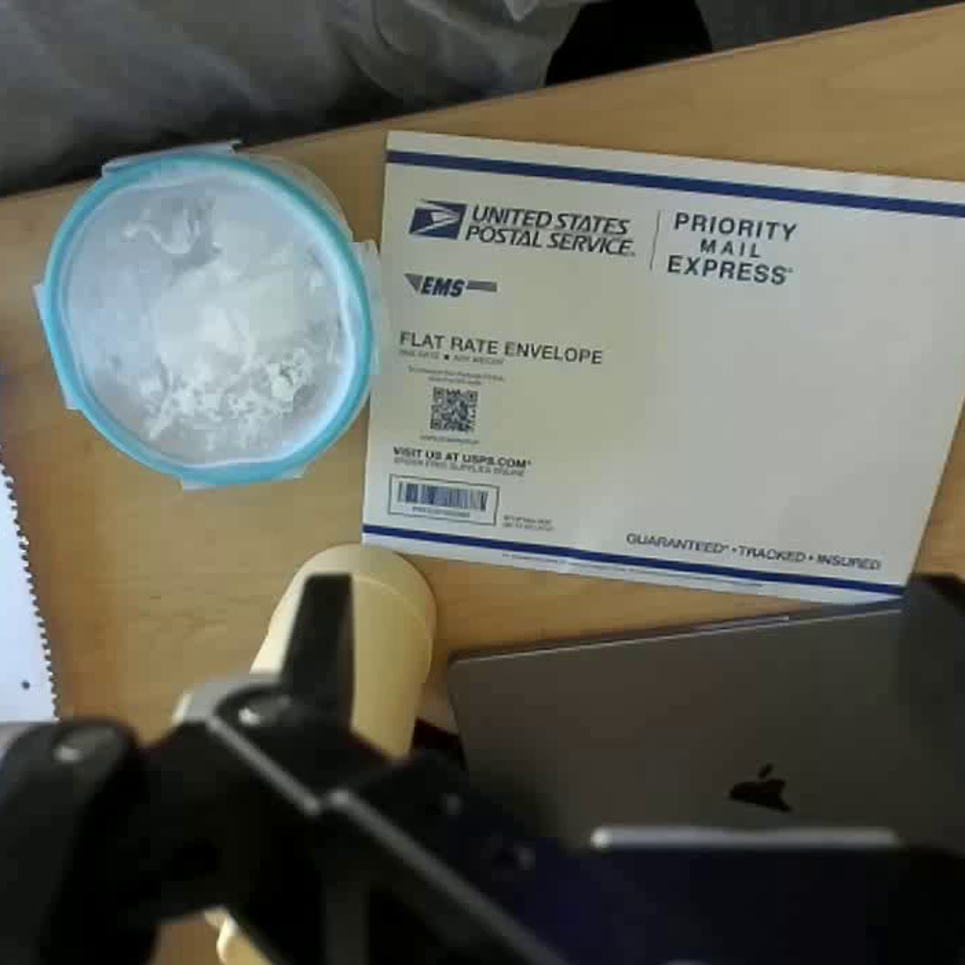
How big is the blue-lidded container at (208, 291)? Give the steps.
Actual size ≈ 15.7 cm
Edges: (192, 150), (226, 483)
Size in the image = √((226 − 192)² + (483 − 150)²) = 335 px
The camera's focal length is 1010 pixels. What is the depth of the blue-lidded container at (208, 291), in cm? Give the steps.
Distance from the camera = focal length × actual size / size in the image = 1010 × 15.7 / 335 = 47.3 cm
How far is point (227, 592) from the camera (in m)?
0.620
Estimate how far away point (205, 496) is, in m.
0.597
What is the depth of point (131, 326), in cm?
48.6
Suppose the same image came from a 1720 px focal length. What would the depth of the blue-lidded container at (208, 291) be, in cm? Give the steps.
Distance from the camera = focal length × actual size / size in the image = 1720 × 15.7 / 335 = 80.6 cm
